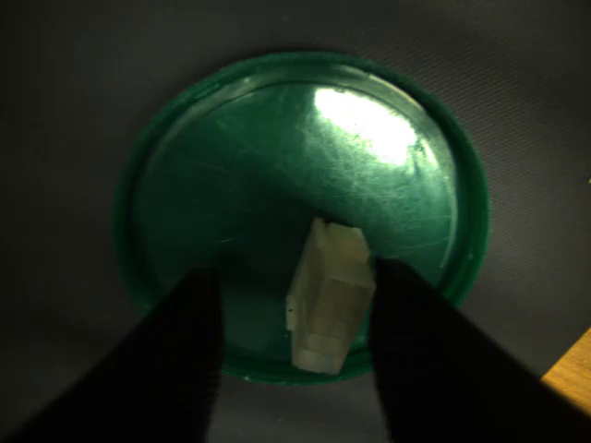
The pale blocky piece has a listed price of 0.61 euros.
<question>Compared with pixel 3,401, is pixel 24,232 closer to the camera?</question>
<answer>Yes</answer>
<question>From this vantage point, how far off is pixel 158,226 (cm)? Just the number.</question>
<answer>13.7</answer>
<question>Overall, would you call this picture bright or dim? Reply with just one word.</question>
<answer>Dim</answer>
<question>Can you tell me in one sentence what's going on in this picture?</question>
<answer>Two blurry dark gripper fingers are on either side of a small whitish blocky object, above a shiny round green lid or dish on a dark fabric surface.</answer>
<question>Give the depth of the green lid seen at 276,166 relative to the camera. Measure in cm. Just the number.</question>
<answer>13.1</answer>
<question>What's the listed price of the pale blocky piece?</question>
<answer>0.61 euros</answer>
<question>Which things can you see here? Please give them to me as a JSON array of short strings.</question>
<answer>["round green lid or dish", "small whitish blocky object", "dark fabric surface", "two dark gripper fingers", "orange-brown wood-like corner"]</answer>
